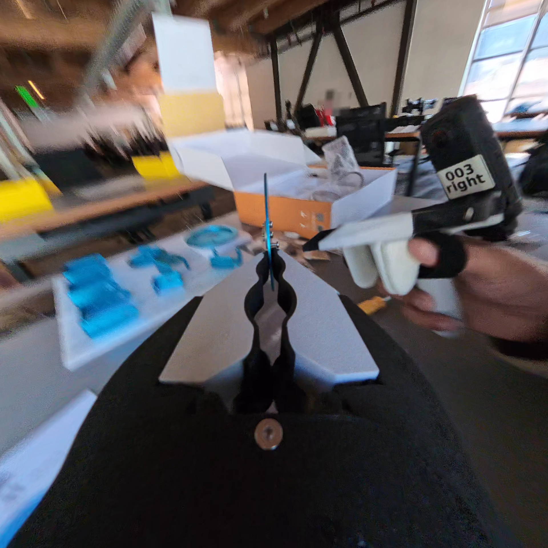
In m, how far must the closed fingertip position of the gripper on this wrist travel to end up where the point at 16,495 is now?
0.28

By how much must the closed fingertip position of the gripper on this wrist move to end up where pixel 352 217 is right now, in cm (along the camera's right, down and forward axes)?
(17.4, -11.1, 35.5)

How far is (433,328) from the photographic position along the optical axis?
20.0 centimetres

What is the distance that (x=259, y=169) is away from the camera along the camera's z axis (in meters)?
0.75

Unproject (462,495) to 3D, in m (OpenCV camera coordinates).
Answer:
(0.035, 0.041, 0.043)

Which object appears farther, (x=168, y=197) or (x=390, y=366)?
(x=168, y=197)

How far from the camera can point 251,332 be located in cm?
7.9

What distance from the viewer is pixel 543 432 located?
0.602 feet

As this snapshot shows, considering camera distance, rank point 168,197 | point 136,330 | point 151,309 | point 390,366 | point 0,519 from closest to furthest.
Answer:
point 390,366
point 0,519
point 136,330
point 151,309
point 168,197

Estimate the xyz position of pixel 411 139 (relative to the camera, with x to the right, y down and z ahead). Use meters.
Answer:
(1.344, -1.314, 2.249)

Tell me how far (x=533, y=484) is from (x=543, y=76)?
6491mm

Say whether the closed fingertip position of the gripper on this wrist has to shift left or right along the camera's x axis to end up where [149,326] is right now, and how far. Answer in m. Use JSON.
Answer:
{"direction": "left", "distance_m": 0.175}

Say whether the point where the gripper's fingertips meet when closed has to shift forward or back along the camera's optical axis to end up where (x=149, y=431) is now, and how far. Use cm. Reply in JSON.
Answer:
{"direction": "back", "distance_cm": 10.0}

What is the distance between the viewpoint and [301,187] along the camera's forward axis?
0.62 meters

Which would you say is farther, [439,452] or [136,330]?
[136,330]

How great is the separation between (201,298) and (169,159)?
60.73 inches

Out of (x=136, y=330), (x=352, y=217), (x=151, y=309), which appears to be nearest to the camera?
(x=136, y=330)

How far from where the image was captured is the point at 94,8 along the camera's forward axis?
4.67 m

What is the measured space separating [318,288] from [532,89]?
258.04 inches

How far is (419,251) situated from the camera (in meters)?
0.16

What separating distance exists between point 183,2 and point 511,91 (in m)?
6.68

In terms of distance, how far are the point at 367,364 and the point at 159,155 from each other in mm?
1604

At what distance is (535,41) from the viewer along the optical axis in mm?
3684

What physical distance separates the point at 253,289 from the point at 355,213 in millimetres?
478

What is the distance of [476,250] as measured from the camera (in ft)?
0.52

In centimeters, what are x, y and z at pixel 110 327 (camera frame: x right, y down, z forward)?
(-22.8, 7.5, 32.0)

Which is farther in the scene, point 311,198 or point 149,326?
point 311,198
